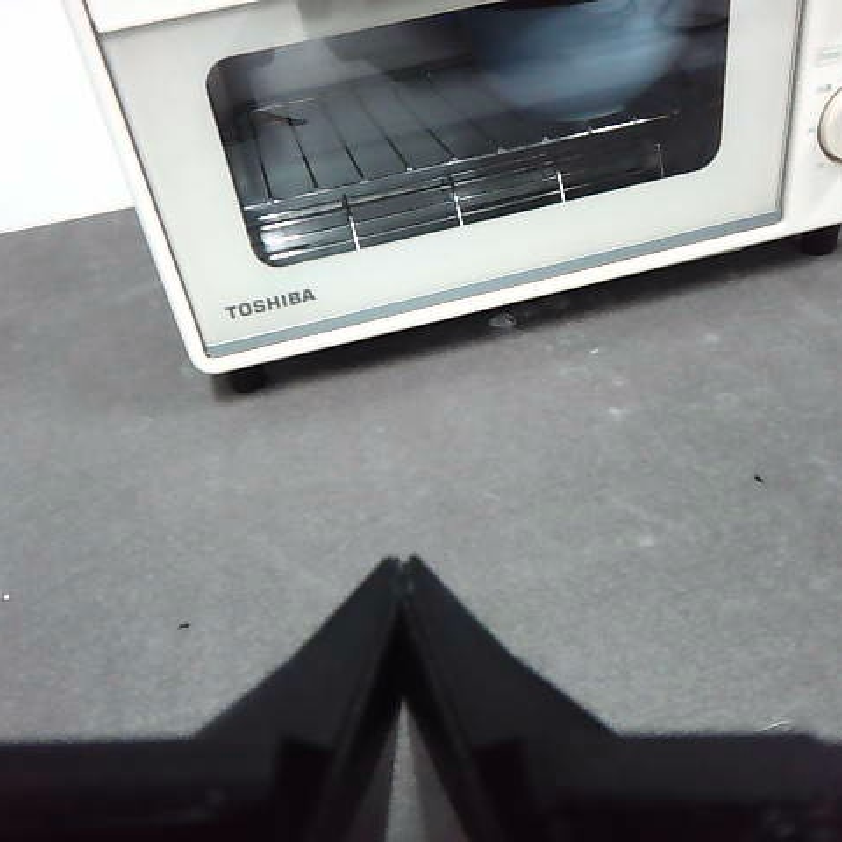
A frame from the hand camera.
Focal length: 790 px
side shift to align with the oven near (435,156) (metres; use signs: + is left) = -0.014
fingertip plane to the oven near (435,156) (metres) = 0.259
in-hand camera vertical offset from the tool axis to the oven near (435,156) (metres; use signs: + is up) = 0.058
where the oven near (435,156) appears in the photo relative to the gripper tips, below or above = above
